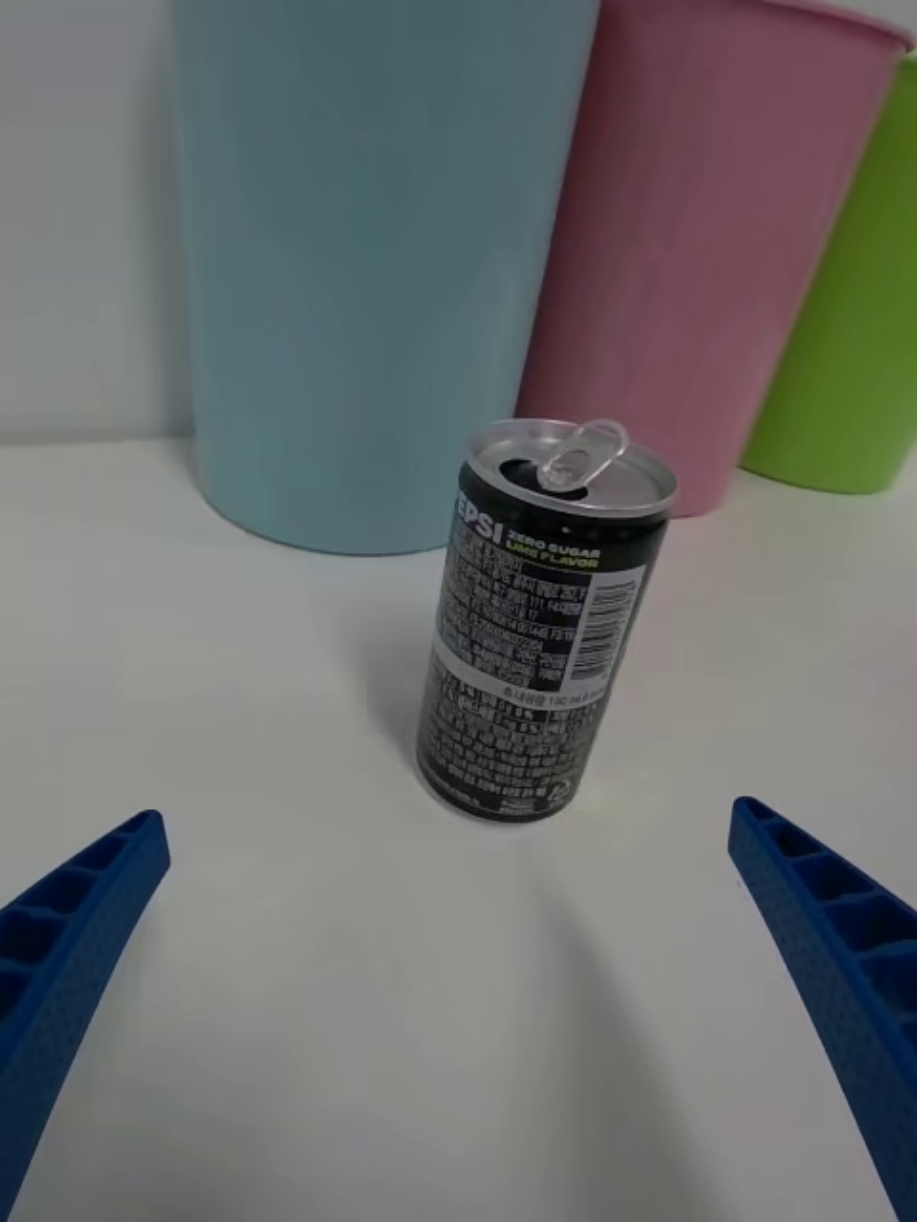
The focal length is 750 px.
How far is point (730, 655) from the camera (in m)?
0.308
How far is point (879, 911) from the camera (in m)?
0.121
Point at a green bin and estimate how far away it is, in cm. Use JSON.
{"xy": [845, 396], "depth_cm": 44.9}
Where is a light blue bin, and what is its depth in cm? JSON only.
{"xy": [367, 239], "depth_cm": 26.1}
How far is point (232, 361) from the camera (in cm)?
29.9
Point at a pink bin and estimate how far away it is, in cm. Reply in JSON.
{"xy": [702, 184], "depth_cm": 31.7}
